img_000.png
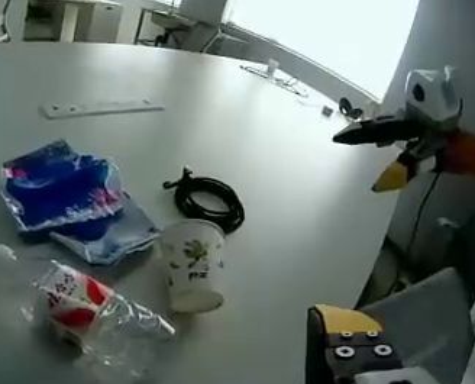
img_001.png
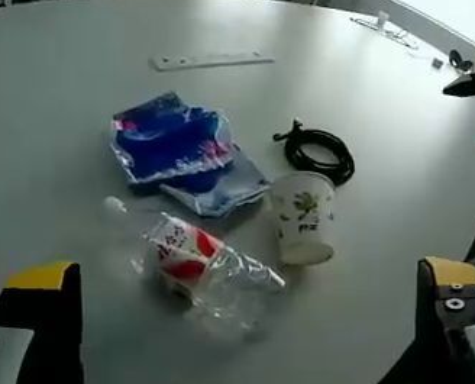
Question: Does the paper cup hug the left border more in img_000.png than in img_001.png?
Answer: yes

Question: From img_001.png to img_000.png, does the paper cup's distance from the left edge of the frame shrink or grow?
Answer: shrink

